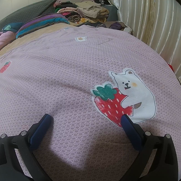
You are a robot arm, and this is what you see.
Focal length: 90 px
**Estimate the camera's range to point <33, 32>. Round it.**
0.57 m

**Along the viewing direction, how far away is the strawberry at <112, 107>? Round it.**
0.10 m

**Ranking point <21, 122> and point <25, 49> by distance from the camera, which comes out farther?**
point <25, 49>

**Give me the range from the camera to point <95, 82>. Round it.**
0.11 m

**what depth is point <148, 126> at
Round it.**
0.08 m

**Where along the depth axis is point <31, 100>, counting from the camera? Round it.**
0.10 m

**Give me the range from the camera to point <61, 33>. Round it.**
0.29 m

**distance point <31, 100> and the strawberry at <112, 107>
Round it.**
0.11 m

